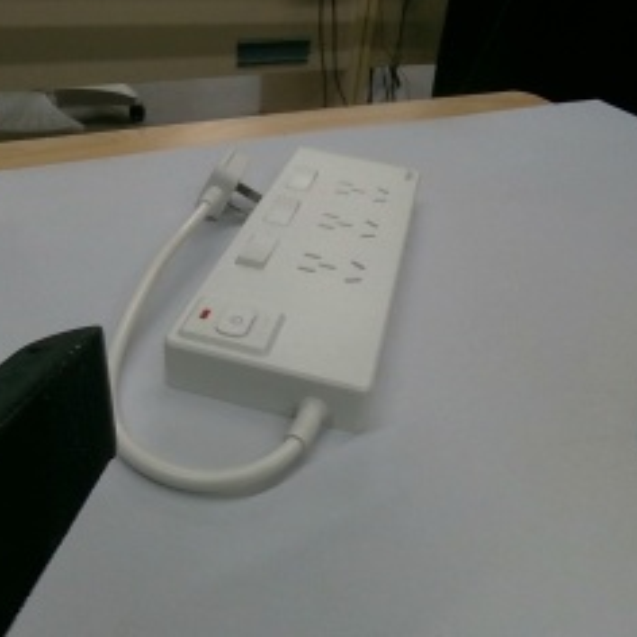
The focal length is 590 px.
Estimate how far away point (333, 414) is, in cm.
23.5
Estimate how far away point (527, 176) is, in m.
0.461
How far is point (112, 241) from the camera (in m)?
0.330
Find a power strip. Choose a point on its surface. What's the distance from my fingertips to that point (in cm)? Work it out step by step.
Where the fingertips would meet: at (366, 352), depth ≈ 11.4 cm
Power strip: at (273, 341), depth ≈ 24.2 cm
Forward = object depth - fingertip depth = 24.2 - 11.4 = 12.8 cm
Right of the fingertips ≈ -2.7 cm
Down from the fingertips ≈ 0.4 cm
Distance = √(forward² + right² + down²) = √(12.8² + (-2.7)² + 0.4²) = 13.1 cm
